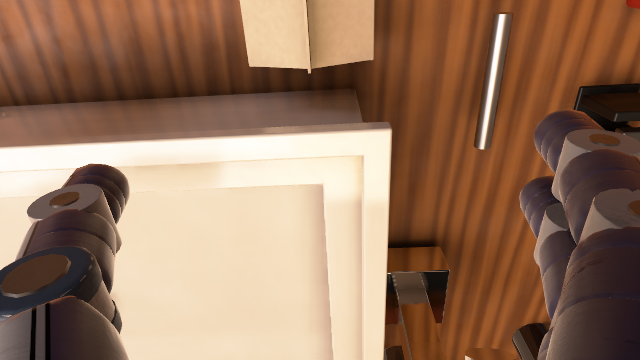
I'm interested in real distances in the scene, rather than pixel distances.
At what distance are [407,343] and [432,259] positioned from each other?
11.0 cm

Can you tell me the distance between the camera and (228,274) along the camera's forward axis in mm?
489

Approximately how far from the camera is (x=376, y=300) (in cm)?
33.5

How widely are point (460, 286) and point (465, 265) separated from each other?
0.125 ft

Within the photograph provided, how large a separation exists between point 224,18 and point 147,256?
0.975 feet

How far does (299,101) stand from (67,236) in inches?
11.70

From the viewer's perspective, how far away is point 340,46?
288 millimetres

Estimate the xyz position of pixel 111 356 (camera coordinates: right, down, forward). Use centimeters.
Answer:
(-3.5, 3.0, 6.5)

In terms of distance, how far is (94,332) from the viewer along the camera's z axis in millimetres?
67

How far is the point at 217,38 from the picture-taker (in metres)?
0.379

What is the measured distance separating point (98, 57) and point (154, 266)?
0.251 metres

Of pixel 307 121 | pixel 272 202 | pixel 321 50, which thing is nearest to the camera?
pixel 321 50

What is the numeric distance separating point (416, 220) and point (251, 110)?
25.1cm

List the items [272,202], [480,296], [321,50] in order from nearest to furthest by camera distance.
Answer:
[321,50] → [272,202] → [480,296]

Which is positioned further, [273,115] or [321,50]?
[273,115]

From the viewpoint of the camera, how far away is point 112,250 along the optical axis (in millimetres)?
100

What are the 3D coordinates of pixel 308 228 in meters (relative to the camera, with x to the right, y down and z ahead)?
(-0.014, 0.057, 0.452)

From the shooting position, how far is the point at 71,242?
0.088m

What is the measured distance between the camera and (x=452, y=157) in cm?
43.8

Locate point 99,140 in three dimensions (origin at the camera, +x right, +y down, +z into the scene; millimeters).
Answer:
(-154, -28, 269)

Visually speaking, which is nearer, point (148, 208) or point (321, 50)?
point (321, 50)

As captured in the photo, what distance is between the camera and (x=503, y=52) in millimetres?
327

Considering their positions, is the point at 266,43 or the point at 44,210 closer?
the point at 44,210
